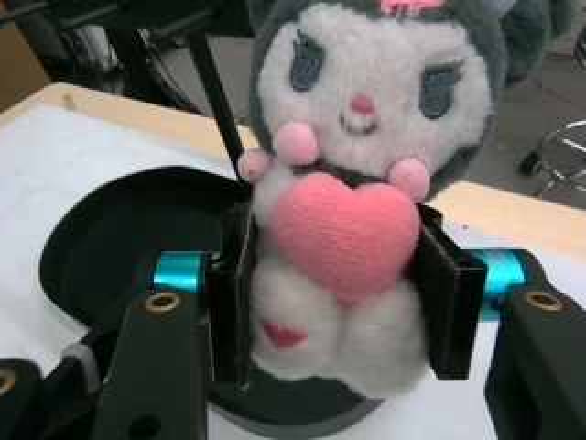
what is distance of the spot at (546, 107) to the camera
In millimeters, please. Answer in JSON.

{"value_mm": 1453}

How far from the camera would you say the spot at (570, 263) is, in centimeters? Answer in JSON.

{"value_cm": 27.5}

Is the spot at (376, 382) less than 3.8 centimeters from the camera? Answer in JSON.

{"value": false}

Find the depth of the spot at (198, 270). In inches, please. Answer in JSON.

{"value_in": 3.1}

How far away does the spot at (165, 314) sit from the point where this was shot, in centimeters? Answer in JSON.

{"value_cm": 6.4}

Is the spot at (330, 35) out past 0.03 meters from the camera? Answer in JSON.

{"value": true}

